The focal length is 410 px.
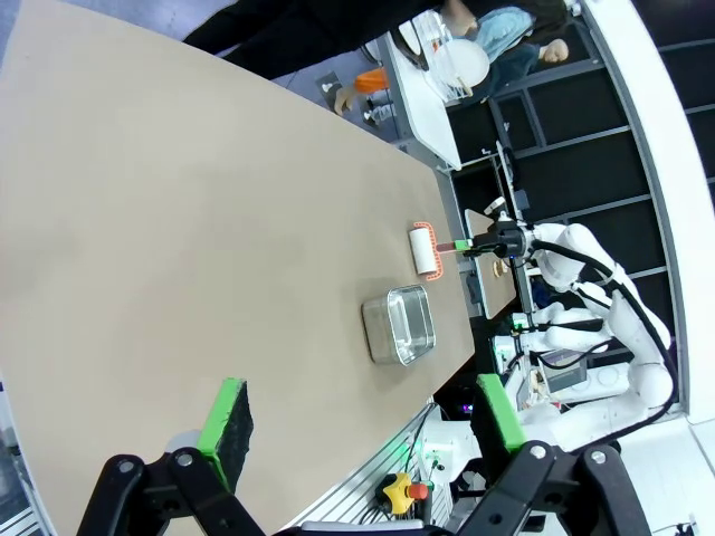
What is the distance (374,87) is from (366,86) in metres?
0.055

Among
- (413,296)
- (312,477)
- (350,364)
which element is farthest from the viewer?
(413,296)

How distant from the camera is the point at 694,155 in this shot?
2.856 meters

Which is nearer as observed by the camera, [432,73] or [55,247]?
[55,247]

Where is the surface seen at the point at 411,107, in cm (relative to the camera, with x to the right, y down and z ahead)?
(18.0, -54.8, 125.3)

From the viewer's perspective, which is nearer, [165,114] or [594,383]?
[165,114]

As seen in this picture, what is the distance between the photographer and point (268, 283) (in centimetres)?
48.2

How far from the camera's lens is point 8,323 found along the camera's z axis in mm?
216

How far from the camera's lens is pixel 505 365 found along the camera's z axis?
2.130 metres

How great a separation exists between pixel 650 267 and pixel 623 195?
0.806 meters

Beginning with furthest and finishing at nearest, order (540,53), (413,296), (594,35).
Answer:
(594,35), (540,53), (413,296)

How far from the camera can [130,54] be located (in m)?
0.345

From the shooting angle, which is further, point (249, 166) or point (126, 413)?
point (249, 166)

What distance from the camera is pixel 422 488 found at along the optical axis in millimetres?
826

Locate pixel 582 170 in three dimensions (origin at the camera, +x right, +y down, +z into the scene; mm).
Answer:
(2411, -1114, 3786)

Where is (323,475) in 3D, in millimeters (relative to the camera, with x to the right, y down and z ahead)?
(-44, 261, 482)

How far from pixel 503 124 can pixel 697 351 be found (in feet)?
10.799

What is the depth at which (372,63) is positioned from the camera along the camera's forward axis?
3198 millimetres

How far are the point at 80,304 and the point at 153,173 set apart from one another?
0.154 meters

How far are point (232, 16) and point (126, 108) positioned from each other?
3.434 feet

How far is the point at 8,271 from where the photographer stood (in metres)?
0.222

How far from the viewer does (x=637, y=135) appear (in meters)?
3.252

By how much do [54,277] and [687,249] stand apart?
4446mm
